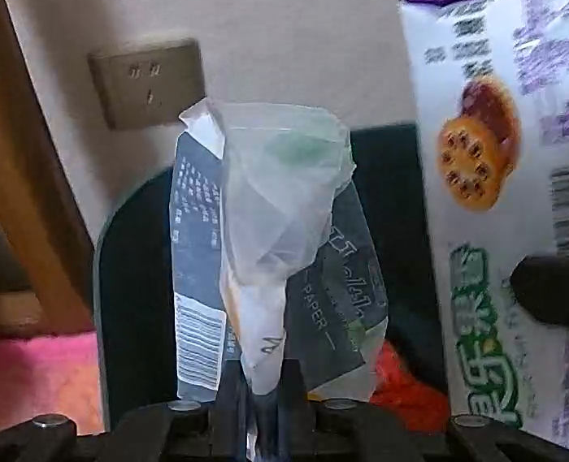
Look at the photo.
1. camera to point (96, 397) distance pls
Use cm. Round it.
about 50 cm
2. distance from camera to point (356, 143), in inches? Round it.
about 13 in
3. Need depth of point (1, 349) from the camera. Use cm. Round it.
about 50 cm
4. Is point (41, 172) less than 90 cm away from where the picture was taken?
yes
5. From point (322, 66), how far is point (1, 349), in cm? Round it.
about 37 cm
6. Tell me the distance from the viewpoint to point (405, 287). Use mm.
about 424 mm
